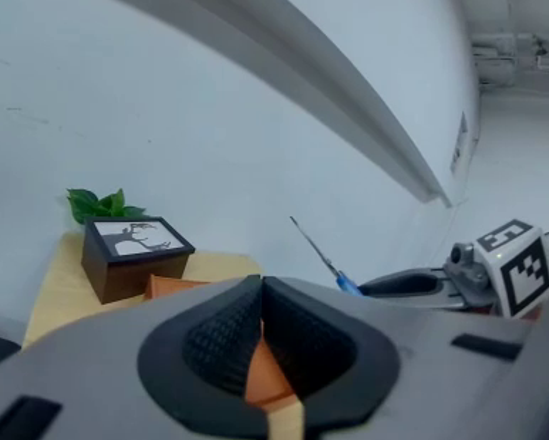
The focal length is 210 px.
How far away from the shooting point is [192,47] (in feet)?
1.375

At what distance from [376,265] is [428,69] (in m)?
1.394

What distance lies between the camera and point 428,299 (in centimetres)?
18.7

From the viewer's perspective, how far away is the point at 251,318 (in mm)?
100

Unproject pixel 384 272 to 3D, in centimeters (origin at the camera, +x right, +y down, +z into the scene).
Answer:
(96.3, 49.0, 182.2)

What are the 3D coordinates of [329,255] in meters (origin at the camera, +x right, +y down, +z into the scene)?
(0.294, 0.197, 1.167)

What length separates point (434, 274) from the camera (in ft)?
0.739

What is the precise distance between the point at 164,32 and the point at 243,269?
29.38 inches

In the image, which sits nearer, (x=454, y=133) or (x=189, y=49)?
(x=189, y=49)

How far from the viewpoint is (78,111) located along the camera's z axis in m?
0.354

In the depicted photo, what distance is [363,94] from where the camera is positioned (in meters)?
0.694

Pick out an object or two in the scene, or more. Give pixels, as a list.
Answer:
- scissors [322,257]
- container [177,286]

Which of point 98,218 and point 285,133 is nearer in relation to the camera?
point 98,218

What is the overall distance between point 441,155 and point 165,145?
1.770 meters

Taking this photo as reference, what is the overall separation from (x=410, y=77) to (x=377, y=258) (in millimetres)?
1257

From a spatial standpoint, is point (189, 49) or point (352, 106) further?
point (352, 106)

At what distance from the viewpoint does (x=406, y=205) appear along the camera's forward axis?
1.538 meters

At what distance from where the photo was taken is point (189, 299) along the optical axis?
0.083 m
